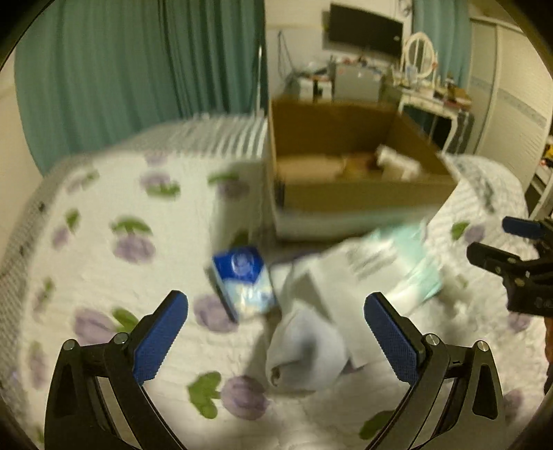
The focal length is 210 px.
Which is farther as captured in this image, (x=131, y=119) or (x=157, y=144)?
(x=131, y=119)

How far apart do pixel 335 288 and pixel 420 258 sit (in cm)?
8.3

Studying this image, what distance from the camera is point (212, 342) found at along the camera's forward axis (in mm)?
166

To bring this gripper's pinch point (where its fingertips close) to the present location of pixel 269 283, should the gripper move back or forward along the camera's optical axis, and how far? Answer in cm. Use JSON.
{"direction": "forward", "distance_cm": 7.2}

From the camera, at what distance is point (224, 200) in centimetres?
28.1

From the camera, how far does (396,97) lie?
1358mm

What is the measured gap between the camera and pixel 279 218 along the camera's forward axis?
19.6cm

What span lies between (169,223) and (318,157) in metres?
0.256

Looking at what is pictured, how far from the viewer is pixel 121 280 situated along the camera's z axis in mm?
156

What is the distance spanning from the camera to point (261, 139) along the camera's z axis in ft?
1.245

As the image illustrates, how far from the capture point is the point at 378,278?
14.9 cm

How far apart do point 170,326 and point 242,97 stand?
218.6 cm

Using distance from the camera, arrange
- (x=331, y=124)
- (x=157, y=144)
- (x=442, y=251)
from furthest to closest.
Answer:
1. (x=157, y=144)
2. (x=331, y=124)
3. (x=442, y=251)

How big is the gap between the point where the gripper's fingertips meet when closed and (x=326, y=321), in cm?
5.4

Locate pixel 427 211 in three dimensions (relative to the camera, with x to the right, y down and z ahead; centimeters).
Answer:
(17.7, -2.5, 20.1)

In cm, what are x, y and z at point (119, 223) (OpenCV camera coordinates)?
(-17.8, -1.1, 19.7)

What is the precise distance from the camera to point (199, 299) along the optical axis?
0.613 feet

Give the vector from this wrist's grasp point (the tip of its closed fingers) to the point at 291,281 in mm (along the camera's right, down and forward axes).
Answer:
(16, 10, 61)

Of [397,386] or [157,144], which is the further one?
[157,144]

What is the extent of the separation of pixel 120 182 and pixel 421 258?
0.373 meters

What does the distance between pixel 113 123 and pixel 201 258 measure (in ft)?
4.238

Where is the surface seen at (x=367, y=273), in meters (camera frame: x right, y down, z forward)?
(0.072, 0.031, 0.152)

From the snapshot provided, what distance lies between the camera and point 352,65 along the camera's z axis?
3.938ft

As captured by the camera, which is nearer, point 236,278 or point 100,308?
point 100,308

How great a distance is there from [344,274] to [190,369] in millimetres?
146

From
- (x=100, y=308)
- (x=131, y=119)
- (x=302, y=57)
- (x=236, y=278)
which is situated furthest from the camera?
(x=302, y=57)

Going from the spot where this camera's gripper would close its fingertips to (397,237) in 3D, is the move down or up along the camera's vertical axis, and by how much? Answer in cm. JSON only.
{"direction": "up", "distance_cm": 3.0}
